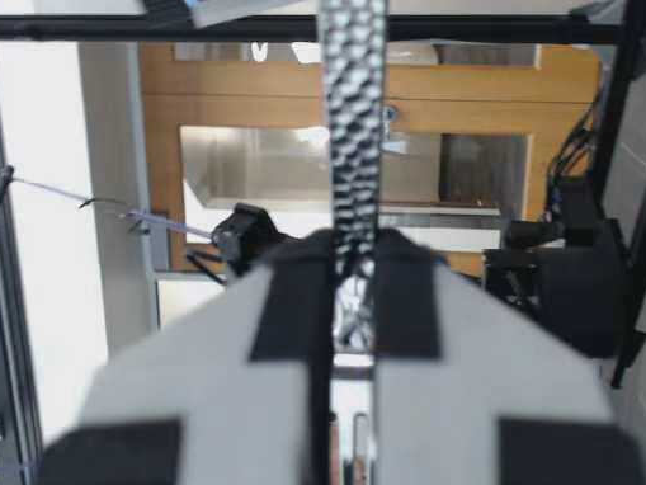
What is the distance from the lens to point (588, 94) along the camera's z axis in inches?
145.28

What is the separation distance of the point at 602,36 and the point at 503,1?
103 millimetres

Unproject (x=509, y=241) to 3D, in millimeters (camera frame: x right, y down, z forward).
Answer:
(181, -1, 783)

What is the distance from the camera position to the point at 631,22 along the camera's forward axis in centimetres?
71.3

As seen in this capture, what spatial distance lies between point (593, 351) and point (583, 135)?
25.9 centimetres

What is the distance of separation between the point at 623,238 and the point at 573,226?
0.047 m

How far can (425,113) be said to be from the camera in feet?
12.479

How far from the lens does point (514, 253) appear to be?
0.738 meters

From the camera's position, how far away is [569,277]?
69.1cm

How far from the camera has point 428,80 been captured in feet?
12.231

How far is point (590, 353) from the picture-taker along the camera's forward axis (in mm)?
697

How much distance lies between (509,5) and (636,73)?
140 mm

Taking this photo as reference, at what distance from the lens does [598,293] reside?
68.4 centimetres

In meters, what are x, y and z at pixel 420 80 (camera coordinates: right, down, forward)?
(0.450, -0.747, 3.731)
